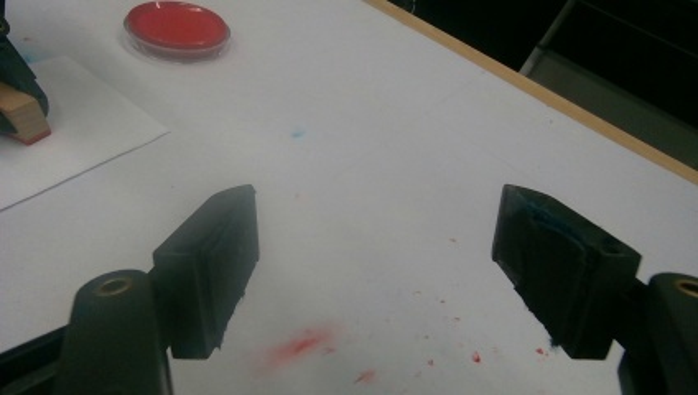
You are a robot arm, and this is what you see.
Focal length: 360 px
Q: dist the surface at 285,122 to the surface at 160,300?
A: 21 cm.
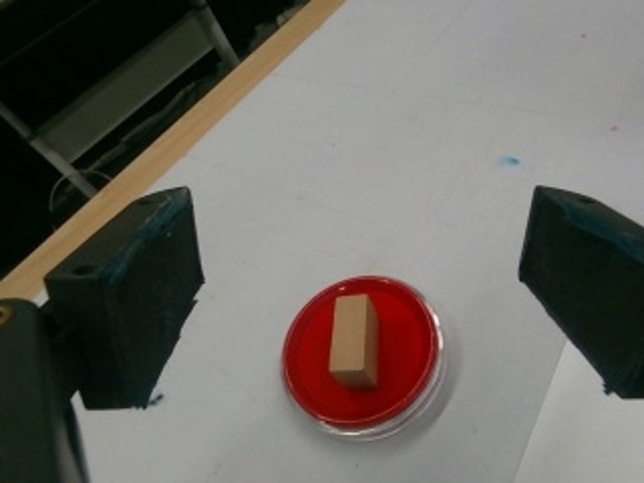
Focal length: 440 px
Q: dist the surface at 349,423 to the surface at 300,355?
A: 4 cm.
